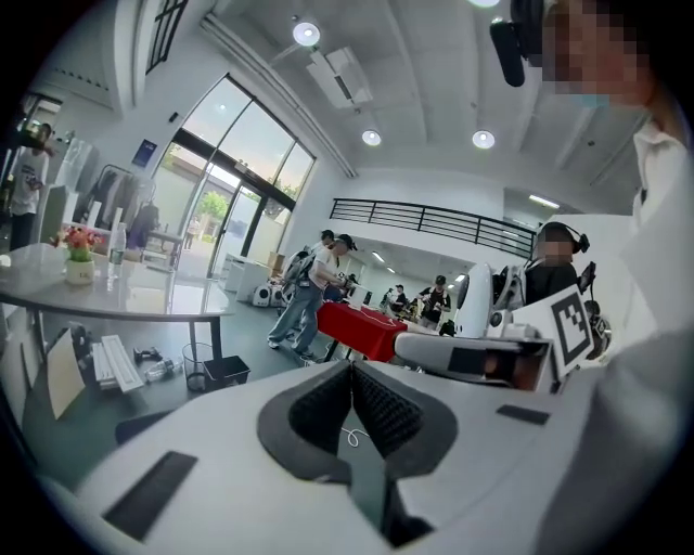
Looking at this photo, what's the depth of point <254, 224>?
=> Looks like 376.3 cm.
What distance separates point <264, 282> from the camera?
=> The camera is 311.2 cm from point <264, 282>.
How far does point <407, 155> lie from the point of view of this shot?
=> The depth is 454.6 cm.
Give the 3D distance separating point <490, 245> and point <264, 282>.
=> It comes to 545.1 cm.
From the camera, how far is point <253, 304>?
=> Estimated at 284.8 cm.
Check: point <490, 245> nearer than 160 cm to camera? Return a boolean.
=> False
